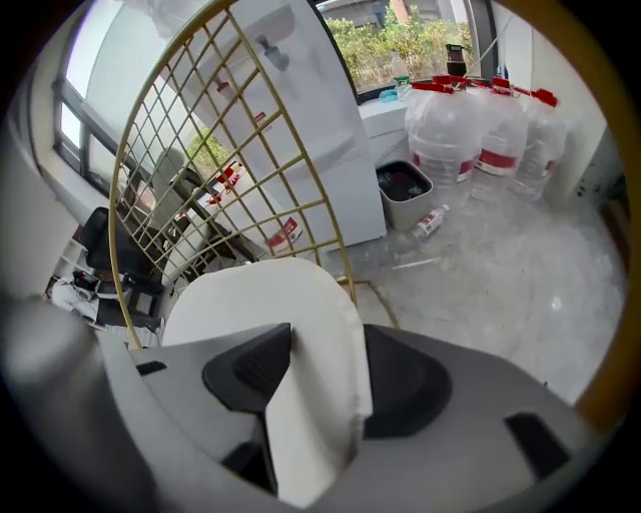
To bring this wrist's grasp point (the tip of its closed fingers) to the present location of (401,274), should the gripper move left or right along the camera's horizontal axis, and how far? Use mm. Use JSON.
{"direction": "right", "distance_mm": 307}

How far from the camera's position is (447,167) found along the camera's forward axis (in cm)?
41.9

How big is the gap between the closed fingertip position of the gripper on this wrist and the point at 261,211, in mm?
494

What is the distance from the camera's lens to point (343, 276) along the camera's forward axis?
624 millimetres

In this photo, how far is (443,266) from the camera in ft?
1.653

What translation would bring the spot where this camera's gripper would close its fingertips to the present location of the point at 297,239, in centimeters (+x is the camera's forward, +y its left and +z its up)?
(56.3, 11.6, 11.5)

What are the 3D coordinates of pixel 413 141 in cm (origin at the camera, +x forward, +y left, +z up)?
(44.0, -32.9, 42.0)

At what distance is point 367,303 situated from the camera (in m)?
0.564

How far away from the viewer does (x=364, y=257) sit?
644mm

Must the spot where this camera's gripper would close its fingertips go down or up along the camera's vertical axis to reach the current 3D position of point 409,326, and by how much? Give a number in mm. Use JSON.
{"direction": "down", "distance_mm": 206}

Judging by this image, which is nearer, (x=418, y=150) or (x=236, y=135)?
(x=236, y=135)

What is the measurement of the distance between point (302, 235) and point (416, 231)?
0.492 meters

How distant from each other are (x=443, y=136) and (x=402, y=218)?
331mm

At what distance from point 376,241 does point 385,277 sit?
164mm

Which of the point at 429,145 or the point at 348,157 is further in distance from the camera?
the point at 429,145

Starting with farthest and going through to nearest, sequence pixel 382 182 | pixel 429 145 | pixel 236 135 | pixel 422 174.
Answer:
pixel 382 182 > pixel 422 174 > pixel 429 145 > pixel 236 135

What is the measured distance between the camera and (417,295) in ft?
1.651

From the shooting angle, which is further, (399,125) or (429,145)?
(399,125)

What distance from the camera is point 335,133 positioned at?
0.922 feet

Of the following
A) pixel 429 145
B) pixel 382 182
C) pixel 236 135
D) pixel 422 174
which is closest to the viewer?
pixel 236 135

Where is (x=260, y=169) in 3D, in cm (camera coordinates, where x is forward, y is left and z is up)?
(34.1, 16.5, 21.6)

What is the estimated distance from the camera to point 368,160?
0.346 meters

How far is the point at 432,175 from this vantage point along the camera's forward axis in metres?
0.489

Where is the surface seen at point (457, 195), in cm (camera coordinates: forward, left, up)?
(52.5, -59.3, 26.1)

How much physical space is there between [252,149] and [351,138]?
22.9 centimetres

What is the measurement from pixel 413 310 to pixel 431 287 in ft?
0.368

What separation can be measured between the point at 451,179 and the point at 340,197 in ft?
1.531
